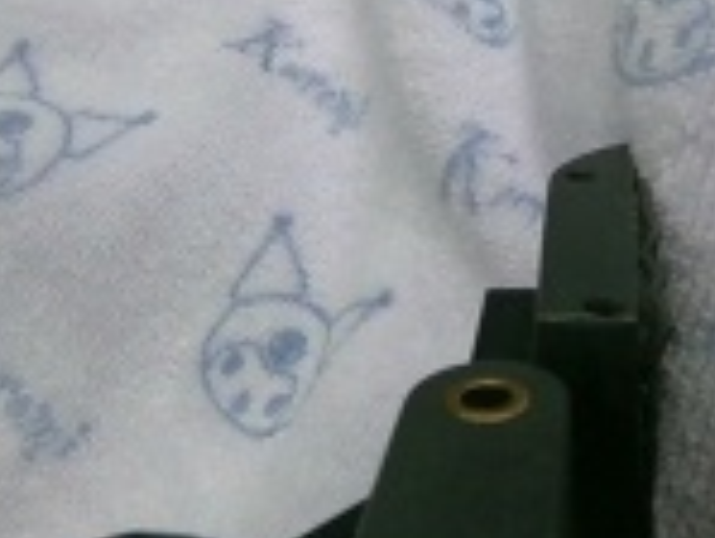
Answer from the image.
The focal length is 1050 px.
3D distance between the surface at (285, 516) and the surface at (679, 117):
5.2 centimetres
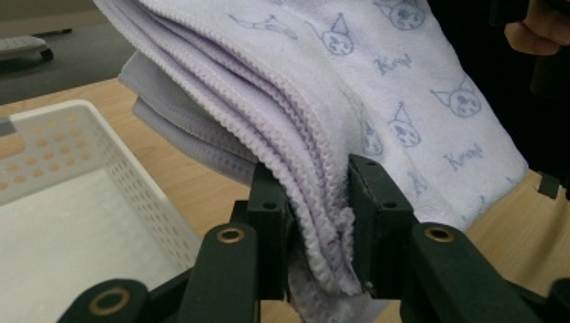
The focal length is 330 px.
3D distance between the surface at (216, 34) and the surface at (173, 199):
28.4 centimetres
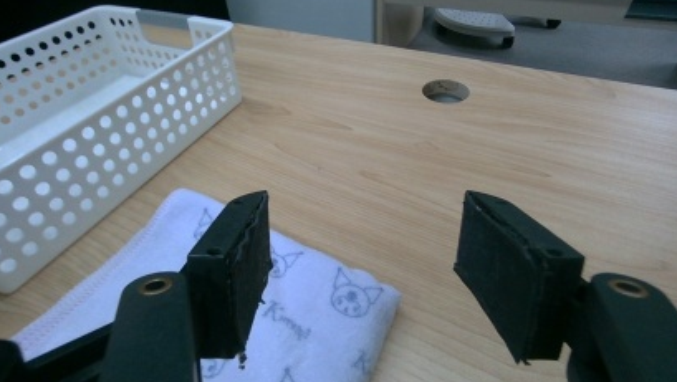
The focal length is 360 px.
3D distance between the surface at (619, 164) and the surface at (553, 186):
6.5 centimetres
